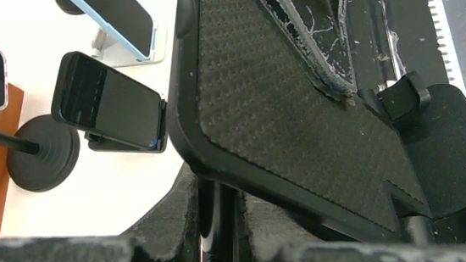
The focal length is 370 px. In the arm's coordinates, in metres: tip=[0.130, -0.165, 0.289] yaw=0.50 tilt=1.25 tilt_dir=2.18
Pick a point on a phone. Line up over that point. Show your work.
Phone: at (105, 103)
Where the gripper would land: (297, 224)
Gap right in the image: about -0.180 m
Gap up in the image: about 0.121 m
Image right, in the arm's axes = (cos(yaw), sin(yaw)) = (cos(0.50), sin(0.50)) = (0.878, 0.479)
Image up, in the arm's axes = (-sin(yaw), cos(yaw)) = (-0.479, 0.878)
Move = gap right * image right + gap up * image up = -0.180 * (0.878, 0.479) + 0.121 * (-0.479, 0.878) = (-0.216, 0.020) m
Target = tip + move = (0.130, -0.165) + (-0.216, 0.020) = (-0.086, -0.145) m
Distance to move = sqrt((-0.216)^2 + 0.020^2) = 0.217 m
Lined up to begin with (within 0.02 m)? 0.217 >= 0.02, so no
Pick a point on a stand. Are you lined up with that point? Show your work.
Stand: at (42, 147)
Where the gripper would land: (297, 224)
Gap right in the image: about -0.338 m
Gap up in the image: about 0.112 m
Image right, in the arm's axes = (cos(yaw), sin(yaw)) = (cos(0.50), sin(0.50)) = (0.878, 0.479)
Image up, in the arm's axes = (-sin(yaw), cos(yaw)) = (-0.479, 0.878)
Move = gap right * image right + gap up * image up = -0.338 * (0.878, 0.479) + 0.112 * (-0.479, 0.878) = (-0.350, -0.064) m
Target = tip + move = (0.130, -0.165) + (-0.350, -0.064) = (-0.220, -0.229) m
Distance to move = sqrt((-0.350)^2 + (-0.064)^2) = 0.356 m
Lined up (within 0.02 m)? 0.356 >= 0.02, so no
